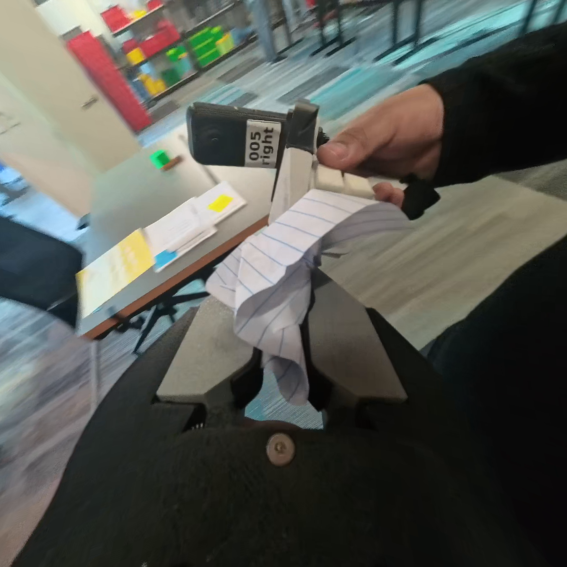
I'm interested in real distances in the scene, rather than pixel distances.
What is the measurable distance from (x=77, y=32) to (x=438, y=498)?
6.416m

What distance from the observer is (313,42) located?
159.30 inches

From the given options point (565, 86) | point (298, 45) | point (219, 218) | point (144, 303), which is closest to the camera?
point (565, 86)

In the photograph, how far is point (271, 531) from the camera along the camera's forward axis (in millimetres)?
40

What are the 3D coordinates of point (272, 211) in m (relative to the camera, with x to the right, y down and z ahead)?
(-0.006, -0.037, 0.124)

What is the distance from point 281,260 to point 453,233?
155.6 centimetres

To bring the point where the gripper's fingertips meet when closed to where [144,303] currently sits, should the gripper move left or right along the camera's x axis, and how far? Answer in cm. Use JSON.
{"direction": "left", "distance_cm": 41.3}

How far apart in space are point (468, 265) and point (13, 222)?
6.978ft

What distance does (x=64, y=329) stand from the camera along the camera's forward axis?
1910mm

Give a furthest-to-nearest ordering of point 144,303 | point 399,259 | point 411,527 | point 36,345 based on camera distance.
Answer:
point 36,345, point 399,259, point 144,303, point 411,527

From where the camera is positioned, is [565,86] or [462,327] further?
[462,327]

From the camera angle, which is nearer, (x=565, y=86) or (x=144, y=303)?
(x=565, y=86)

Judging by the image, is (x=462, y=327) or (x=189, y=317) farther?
(x=462, y=327)

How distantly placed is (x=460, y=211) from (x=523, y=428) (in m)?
1.560

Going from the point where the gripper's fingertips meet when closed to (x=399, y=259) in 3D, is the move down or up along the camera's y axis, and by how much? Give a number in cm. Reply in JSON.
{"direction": "up", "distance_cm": 11.7}

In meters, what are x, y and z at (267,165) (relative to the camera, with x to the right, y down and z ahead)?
(-0.015, -0.115, 0.233)

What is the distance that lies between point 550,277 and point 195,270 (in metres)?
0.709

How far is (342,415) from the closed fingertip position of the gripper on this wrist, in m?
0.106

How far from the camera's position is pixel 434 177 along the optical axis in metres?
0.207

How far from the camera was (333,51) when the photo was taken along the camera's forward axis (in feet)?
11.221

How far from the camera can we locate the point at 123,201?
1087 millimetres

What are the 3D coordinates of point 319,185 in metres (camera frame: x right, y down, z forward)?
(0.020, -0.055, 0.133)

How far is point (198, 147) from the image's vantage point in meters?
0.205

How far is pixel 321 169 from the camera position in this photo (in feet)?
0.474

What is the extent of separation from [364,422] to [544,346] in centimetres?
17.8

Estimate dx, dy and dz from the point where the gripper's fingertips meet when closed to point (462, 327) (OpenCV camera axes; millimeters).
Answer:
(183, 60, 91)

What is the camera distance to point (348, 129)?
0.171 m
